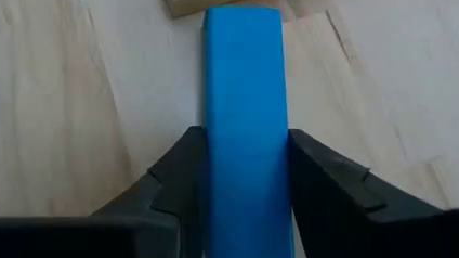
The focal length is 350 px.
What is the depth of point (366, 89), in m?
0.122
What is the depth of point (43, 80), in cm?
11.2
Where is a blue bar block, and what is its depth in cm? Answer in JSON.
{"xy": [246, 118], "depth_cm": 10.0}
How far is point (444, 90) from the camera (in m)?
0.125
